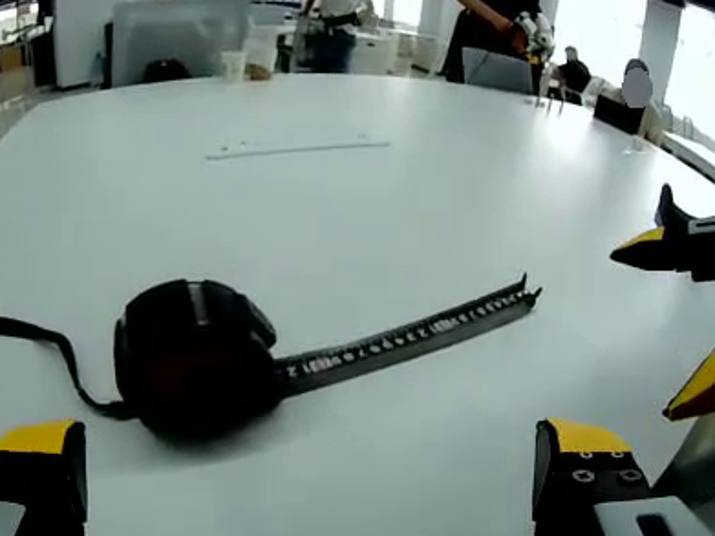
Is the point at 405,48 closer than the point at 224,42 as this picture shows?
No

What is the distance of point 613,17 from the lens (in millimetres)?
3565

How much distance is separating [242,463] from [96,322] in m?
0.161

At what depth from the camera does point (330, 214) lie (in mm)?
415

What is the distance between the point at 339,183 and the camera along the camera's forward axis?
478mm

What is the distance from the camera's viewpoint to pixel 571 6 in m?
4.133

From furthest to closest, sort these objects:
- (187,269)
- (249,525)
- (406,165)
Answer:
(406,165), (187,269), (249,525)

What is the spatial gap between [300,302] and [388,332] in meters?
0.074

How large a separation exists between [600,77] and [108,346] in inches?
218.69

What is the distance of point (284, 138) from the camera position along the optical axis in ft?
1.908

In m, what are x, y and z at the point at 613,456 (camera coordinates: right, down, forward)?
(0.068, 0.050, 0.076)

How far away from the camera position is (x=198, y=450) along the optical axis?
193 mm

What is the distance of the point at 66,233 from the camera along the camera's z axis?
32.2cm

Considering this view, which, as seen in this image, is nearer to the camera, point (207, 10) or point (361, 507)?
point (361, 507)

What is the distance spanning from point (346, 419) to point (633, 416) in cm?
23.8

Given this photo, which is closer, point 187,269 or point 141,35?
point 187,269

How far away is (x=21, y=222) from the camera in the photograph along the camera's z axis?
323 mm

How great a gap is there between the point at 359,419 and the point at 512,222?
34.2 cm

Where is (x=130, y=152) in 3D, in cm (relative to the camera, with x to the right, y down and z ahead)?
(-33.8, -17.1, 48.8)

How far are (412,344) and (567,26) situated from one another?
630.0cm

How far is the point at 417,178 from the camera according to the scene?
1.717 ft

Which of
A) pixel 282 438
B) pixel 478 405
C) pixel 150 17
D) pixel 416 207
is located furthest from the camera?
pixel 150 17

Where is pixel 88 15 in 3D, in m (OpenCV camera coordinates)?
(-3.106, -2.966, 2.982)
